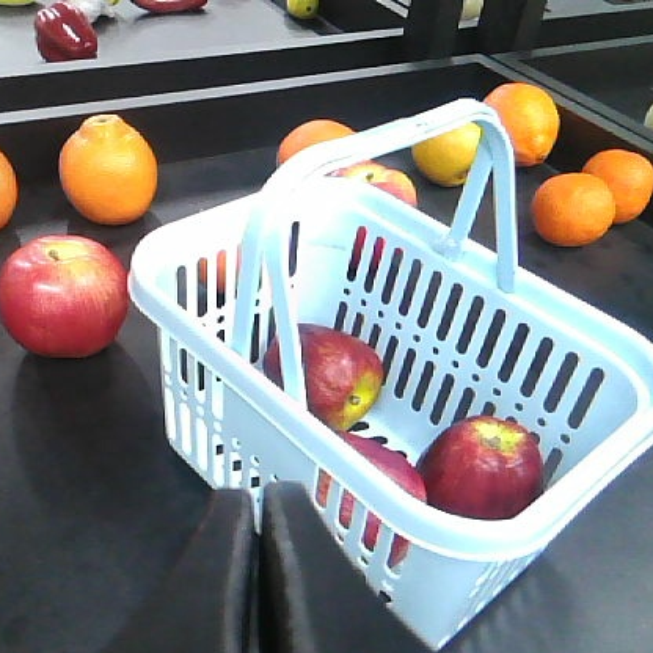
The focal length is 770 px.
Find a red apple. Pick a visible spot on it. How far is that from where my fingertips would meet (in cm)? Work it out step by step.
Where the fingertips would meet: at (258, 544), depth: about 12.0 cm
Red apple: at (62, 286), depth: about 54.3 cm
Ahead = object depth - fingertip depth = 54.3 - 12.0 = 42.3 cm
Right of the fingertips: about -13.7 cm
Down from the fingertips: about -7.6 cm
Distance = sqrt(ahead^2 + right^2 + down^2) = sqrt(42.3^2 + (-13.7)^2 + (-7.6)^2) = 45.1 cm
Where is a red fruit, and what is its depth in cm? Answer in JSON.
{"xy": [344, 369], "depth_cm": 51.4}
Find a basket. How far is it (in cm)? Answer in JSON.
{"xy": [319, 250], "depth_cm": 55.2}
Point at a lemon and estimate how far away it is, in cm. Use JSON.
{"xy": [445, 157], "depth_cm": 82.4}
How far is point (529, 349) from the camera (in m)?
0.460
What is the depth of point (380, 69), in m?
0.936
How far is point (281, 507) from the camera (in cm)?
10.6
